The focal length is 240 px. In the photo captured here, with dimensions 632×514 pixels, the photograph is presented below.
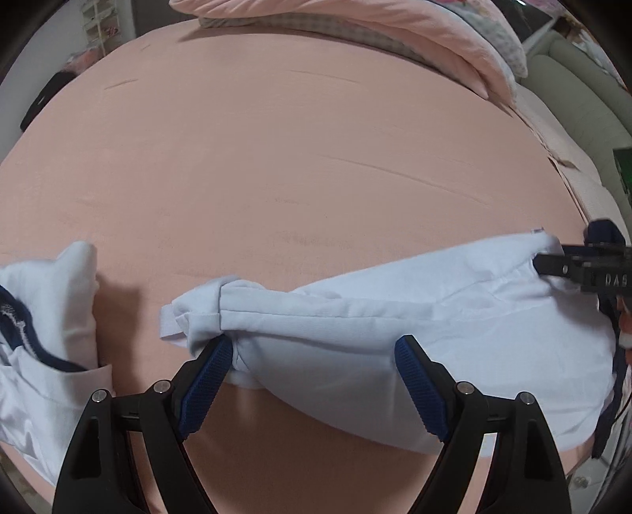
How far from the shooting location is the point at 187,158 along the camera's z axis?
0.578ft

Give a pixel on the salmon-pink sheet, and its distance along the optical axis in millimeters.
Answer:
[276, 157], 185 millimeters

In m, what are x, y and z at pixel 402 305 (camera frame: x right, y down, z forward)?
(0.051, 0.019, 0.130)

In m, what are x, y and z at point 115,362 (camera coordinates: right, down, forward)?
(-0.126, 0.059, 0.109)

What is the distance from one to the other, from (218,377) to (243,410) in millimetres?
37

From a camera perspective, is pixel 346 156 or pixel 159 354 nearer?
pixel 159 354

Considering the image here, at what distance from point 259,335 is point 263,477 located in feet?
0.282

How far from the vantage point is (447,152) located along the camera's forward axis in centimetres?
22.7

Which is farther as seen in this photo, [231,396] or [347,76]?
[347,76]

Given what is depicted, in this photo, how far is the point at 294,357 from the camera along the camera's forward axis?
119 millimetres

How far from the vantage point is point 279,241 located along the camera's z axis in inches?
6.10

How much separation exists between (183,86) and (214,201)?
0.245 m

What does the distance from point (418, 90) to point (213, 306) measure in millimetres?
440

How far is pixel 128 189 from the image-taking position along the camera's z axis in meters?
0.158

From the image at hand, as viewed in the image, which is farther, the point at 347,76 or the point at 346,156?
the point at 347,76

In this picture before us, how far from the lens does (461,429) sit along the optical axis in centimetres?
4.8

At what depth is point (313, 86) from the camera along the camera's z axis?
0.816 feet

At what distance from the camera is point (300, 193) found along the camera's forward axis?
0.565ft
